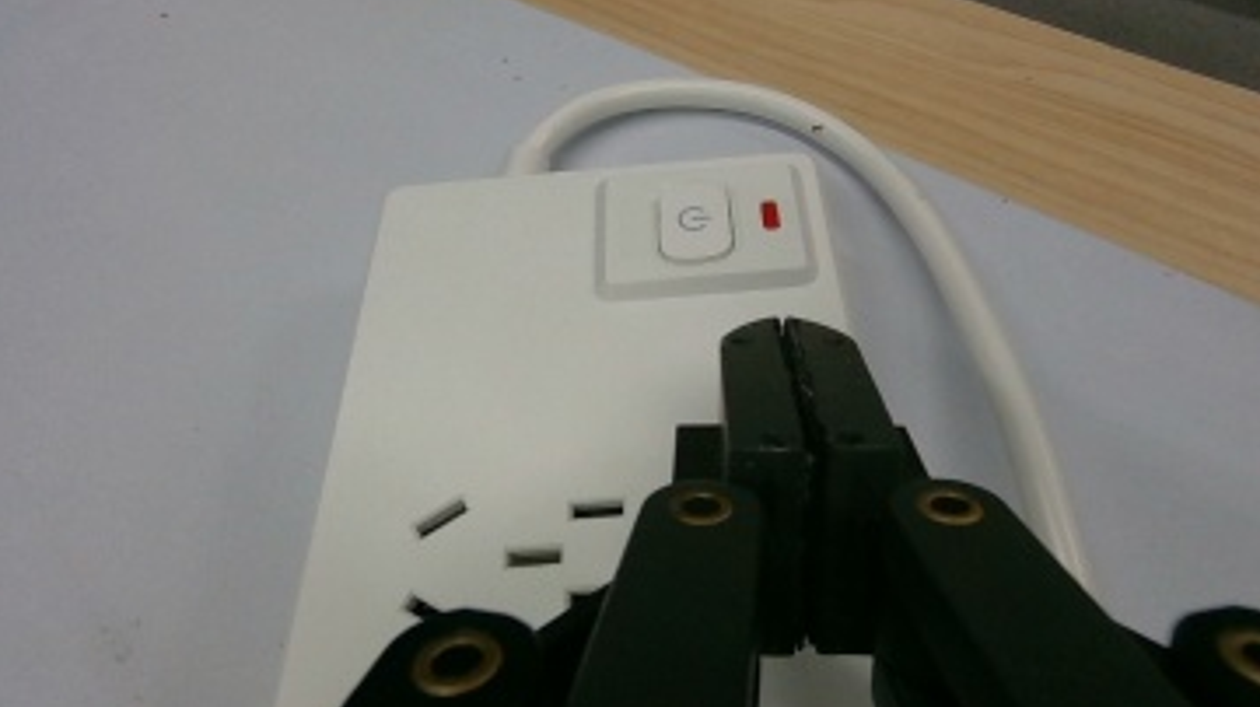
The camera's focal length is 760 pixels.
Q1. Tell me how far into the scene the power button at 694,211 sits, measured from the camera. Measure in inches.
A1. The depth is 5.4 in.

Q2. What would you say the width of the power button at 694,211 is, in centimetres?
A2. That'd be about 1.3 cm.

